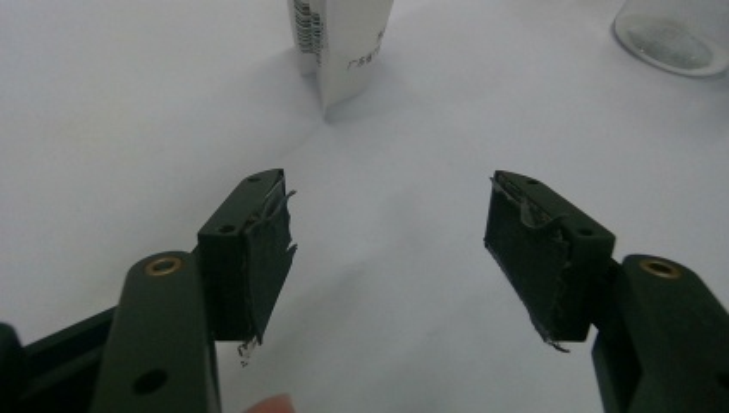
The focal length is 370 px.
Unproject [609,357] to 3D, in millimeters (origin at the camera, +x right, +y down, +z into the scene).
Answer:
(45, 28, 69)

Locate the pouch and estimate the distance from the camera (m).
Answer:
(341,47), 0.165 m

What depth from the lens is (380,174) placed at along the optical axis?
6.79 inches

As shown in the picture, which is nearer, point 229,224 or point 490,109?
point 229,224

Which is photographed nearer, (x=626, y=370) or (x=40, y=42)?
(x=626, y=370)

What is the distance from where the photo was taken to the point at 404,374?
126mm

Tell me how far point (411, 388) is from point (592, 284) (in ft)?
0.240

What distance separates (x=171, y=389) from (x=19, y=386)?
2.9 cm

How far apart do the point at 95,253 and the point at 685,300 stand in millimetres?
171

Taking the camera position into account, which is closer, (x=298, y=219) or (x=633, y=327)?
(x=633, y=327)

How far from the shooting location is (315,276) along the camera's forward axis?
142 millimetres

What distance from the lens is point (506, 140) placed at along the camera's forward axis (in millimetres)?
195

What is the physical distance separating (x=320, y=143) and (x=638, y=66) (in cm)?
22.8

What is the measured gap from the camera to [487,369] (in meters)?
0.130

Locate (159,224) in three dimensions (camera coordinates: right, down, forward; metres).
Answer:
(-0.081, 0.007, 0.147)

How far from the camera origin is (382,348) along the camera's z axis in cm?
13.0

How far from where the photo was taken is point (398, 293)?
0.142 metres

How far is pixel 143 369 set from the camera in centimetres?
5.1
